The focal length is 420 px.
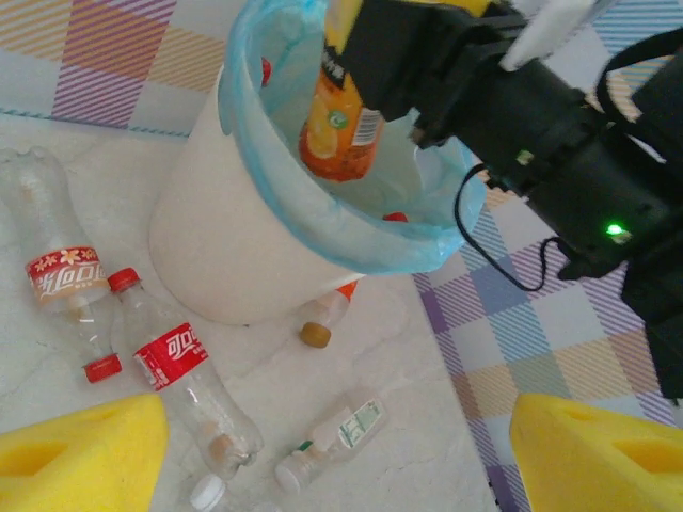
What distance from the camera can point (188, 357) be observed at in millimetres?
427

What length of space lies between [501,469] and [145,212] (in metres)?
0.751

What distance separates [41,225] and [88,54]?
0.197m

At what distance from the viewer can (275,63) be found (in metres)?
0.436

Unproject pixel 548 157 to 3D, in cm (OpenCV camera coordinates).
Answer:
(10.4, -4.9, 20.4)

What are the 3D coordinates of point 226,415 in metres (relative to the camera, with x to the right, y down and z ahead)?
(-0.114, 0.166, 0.437)

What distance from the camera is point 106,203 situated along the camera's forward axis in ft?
1.636

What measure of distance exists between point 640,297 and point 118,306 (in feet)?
1.449

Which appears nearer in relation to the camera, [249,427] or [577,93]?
[577,93]

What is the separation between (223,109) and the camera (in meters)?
0.318

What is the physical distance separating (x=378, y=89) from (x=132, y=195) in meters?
0.410

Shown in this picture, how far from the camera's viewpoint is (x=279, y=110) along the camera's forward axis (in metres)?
0.490

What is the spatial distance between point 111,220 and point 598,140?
49.2 cm

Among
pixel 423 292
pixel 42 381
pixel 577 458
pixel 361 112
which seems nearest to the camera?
pixel 577 458

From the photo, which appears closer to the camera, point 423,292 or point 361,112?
point 361,112

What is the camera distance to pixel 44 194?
0.411 m

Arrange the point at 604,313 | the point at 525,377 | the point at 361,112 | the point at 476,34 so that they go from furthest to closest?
the point at 525,377 > the point at 604,313 > the point at 361,112 > the point at 476,34

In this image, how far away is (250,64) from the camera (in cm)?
29.4

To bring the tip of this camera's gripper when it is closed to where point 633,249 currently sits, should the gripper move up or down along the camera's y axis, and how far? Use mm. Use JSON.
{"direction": "up", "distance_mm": 39}

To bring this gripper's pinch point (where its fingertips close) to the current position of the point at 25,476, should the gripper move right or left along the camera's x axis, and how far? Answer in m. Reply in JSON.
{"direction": "left", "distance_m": 0.046}

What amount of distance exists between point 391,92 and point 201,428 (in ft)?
1.256

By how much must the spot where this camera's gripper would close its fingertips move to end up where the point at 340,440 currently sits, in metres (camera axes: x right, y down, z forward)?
(0.006, 0.184, 0.409)

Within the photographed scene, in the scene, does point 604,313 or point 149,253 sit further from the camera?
point 604,313

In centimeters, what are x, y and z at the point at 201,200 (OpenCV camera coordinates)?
(-12.2, -5.2, 38.0)

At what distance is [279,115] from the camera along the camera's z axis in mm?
495

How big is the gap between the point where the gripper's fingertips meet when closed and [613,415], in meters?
0.053

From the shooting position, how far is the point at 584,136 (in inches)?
7.83
